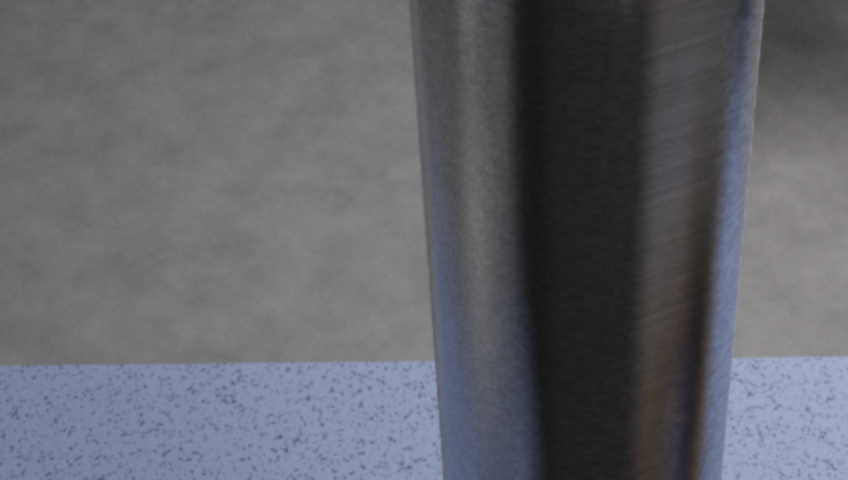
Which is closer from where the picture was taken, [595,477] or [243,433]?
[595,477]

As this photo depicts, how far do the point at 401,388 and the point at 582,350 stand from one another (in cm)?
60.6

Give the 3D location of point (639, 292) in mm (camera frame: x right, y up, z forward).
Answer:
(41, -10, 288)

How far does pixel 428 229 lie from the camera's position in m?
0.32

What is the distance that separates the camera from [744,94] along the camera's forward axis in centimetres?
27.8

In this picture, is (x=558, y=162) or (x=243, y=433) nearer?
(x=558, y=162)

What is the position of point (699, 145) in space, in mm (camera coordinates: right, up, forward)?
(50, 17, 273)

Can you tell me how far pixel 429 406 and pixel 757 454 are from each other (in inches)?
7.50

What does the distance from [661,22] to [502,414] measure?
0.322 feet

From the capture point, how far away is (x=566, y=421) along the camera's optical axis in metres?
0.31

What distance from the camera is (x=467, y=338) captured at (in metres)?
0.31

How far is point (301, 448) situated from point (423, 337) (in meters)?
1.06

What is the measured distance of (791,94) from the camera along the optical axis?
7.511 ft

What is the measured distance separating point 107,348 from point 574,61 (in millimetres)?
1702

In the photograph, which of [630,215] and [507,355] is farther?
[507,355]

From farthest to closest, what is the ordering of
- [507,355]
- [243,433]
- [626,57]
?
[243,433] → [507,355] → [626,57]

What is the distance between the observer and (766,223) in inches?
81.86

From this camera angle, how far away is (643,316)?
292 millimetres

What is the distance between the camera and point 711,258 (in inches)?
11.54

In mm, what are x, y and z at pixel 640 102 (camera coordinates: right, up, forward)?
(37, 24, 261)

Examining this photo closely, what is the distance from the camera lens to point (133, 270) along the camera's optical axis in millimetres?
1999

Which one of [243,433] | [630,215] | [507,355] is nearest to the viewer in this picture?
[630,215]

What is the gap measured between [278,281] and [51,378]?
108.8cm
